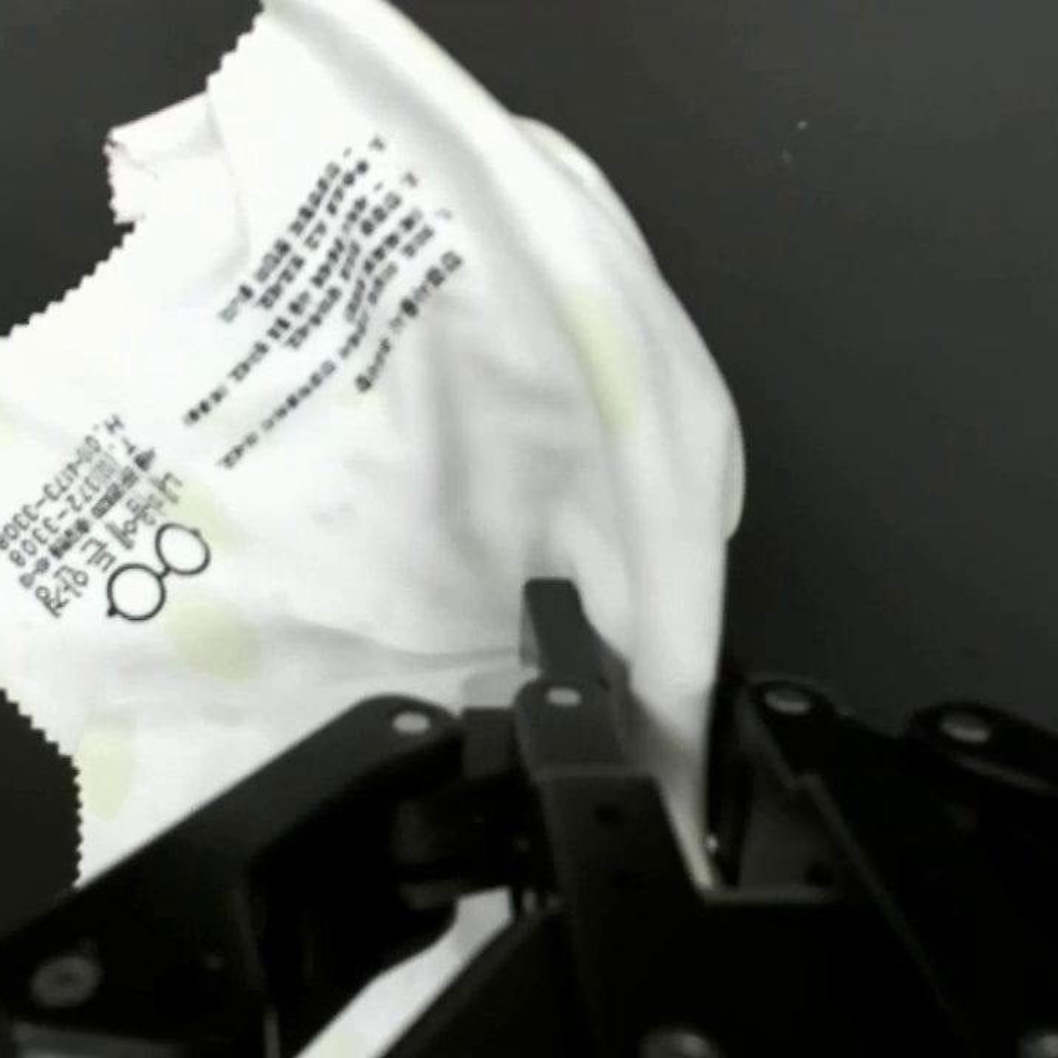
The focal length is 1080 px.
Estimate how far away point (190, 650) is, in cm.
18.6
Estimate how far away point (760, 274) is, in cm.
17.2
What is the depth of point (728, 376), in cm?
17.6
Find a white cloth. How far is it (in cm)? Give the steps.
Pixel: (363, 409)
Opposite edges: (45, 733), (671, 292)
Span in pixels = sqrt((671 - 45)^2 + (733 - 292)^2) = 766 px
Actual span: about 13.2 cm
Depth = focal length * actual span / span in pixels = 1080 * 13.2 / 766 = 18.6 cm
